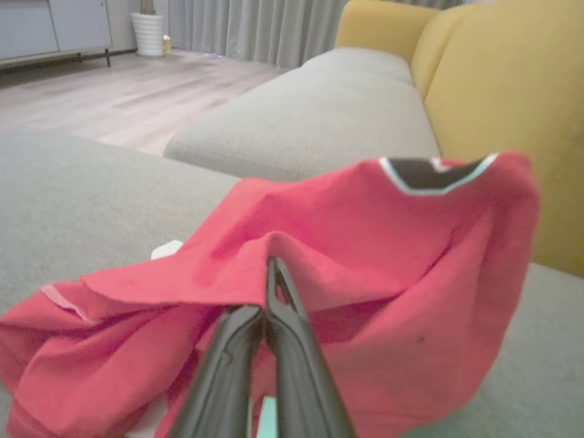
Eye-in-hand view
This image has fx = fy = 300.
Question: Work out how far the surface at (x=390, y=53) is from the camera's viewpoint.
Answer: The camera sees the surface at (x=390, y=53) at a depth of 243.8 centimetres.

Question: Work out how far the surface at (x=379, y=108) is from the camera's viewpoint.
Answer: The camera sees the surface at (x=379, y=108) at a depth of 82.7 centimetres.

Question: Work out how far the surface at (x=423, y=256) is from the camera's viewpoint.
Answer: The camera sees the surface at (x=423, y=256) at a depth of 13.6 centimetres.

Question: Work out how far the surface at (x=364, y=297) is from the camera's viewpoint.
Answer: The camera sees the surface at (x=364, y=297) at a depth of 12.8 centimetres.

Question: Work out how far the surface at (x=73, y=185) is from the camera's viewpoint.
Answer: The camera sees the surface at (x=73, y=185) at a depth of 30.5 centimetres.

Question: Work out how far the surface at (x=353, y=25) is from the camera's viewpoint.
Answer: The camera sees the surface at (x=353, y=25) at a depth of 244.1 centimetres.

